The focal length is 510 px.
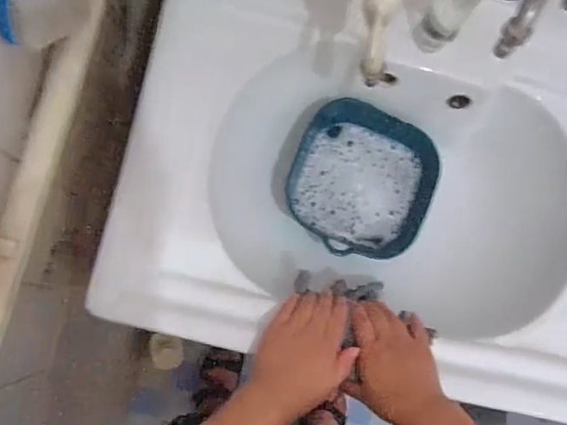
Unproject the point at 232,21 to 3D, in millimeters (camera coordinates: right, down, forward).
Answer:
(-61, -223, 635)

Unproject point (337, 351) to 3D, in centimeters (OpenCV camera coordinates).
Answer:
(5.5, 14.4, 50.6)

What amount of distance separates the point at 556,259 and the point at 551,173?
0.339ft

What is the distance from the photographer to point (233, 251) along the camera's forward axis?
1.955 feet

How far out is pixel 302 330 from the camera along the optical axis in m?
0.501

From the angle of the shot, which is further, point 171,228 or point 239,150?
point 239,150

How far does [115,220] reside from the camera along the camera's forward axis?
0.523 metres

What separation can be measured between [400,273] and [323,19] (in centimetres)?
32.6

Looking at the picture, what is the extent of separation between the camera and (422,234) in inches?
26.35

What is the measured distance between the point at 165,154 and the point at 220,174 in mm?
68

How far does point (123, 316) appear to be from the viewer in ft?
1.673

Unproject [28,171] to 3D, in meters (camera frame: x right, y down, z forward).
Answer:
(-0.211, -0.031, 0.426)

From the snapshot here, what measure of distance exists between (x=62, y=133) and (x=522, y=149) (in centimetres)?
51.6

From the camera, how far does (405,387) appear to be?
47.2 cm

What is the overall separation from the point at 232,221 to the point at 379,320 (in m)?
0.209

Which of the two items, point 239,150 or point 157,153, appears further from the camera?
point 239,150

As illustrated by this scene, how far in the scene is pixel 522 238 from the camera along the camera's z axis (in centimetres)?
62.2

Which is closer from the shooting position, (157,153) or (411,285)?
(157,153)

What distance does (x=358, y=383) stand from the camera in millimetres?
494

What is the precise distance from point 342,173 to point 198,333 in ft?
0.969

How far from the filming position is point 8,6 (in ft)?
1.243
